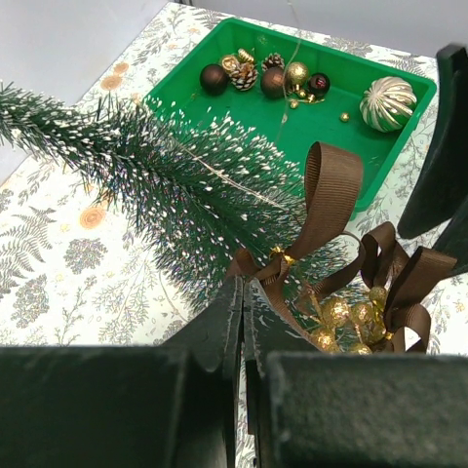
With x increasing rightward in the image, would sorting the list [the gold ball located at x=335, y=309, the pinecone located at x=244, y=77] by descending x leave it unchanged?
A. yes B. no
A. yes
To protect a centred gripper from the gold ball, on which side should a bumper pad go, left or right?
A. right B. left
A. right
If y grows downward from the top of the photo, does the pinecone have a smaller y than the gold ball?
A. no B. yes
B. yes
